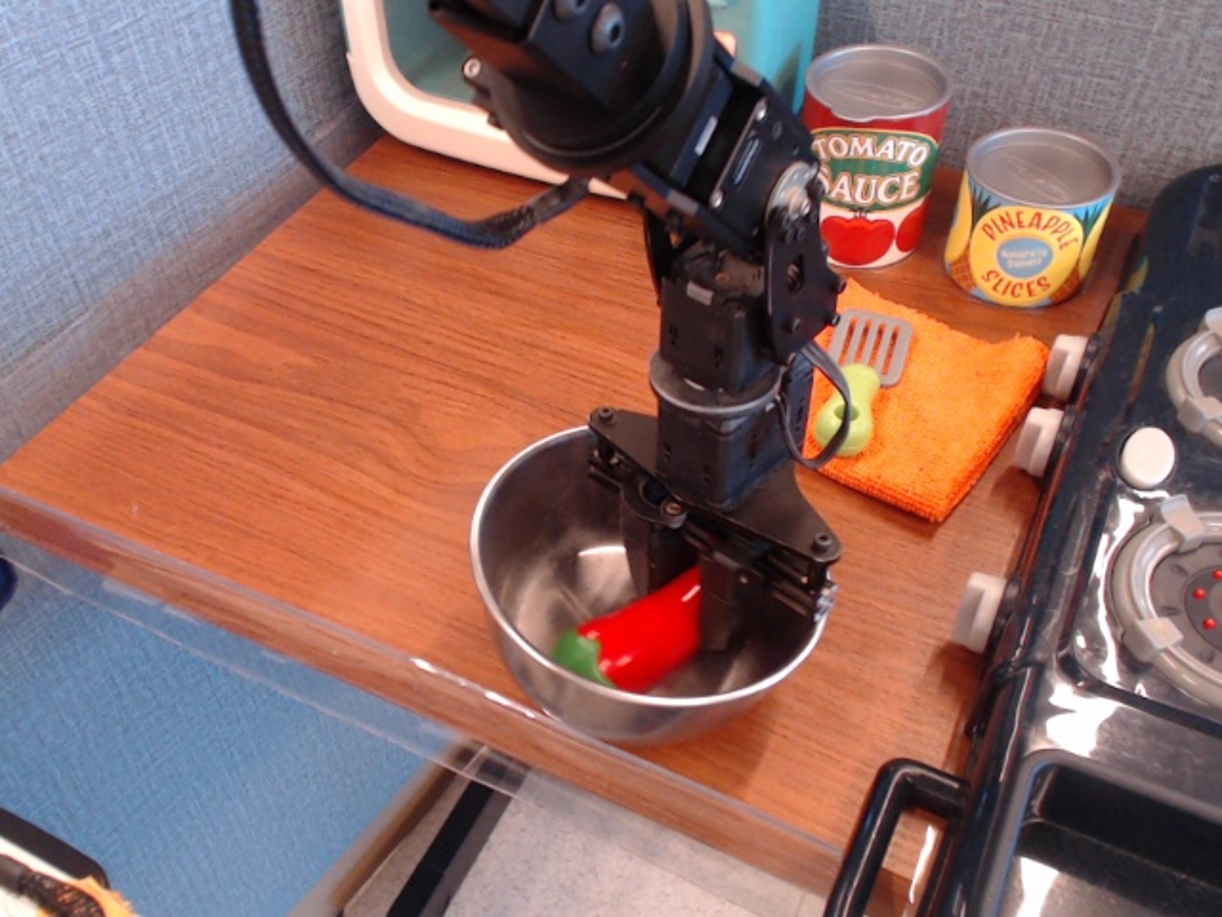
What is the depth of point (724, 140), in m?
0.27
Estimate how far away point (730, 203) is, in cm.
27.7
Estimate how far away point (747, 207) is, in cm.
28.4
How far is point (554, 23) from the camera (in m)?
0.20
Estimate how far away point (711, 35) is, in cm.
22.8
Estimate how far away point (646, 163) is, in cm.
25.3
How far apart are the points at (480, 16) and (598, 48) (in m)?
0.02
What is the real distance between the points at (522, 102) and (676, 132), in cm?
3.2
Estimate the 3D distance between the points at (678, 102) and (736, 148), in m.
0.04
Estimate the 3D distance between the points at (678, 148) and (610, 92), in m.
0.04
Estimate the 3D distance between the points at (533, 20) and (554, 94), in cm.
2.7
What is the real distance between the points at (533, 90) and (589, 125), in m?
0.01
